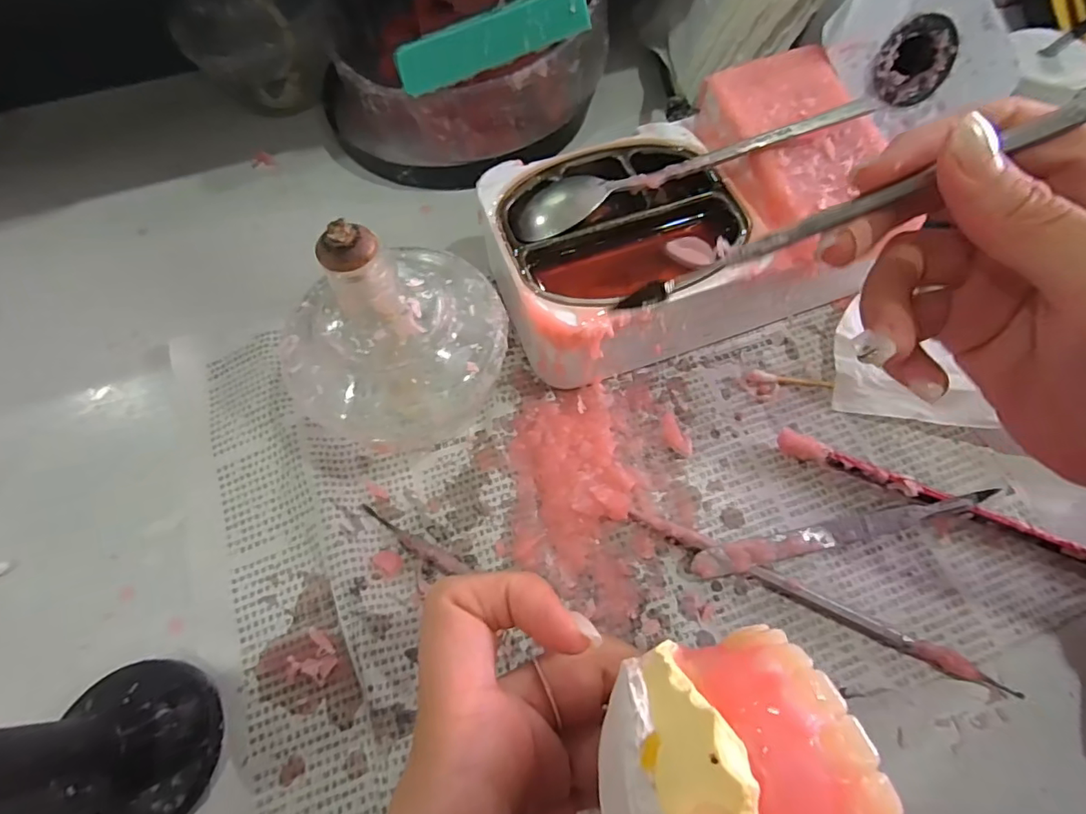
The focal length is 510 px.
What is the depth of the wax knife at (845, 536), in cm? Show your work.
Edge pixels: (689, 566), (996, 494)
True size parallel to the image plane ≈ 13.4 cm
Size in the image = √((996 - 689)² + (566 - 494)²) = 315 px
Distance = focal length × true size / size in the image = 510 × 13.4 / 315 = 21.7 cm
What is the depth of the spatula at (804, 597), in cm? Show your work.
Edge pixels: (628, 513), (1023, 697)
True size parallel to the image plane ≈ 17.8 cm
Size in the image = √((1023 - 628)² + (697 - 513)²) = 436 px
Distance = focal length × true size / size in the image = 510 × 17.8 / 436 = 20.8 cm
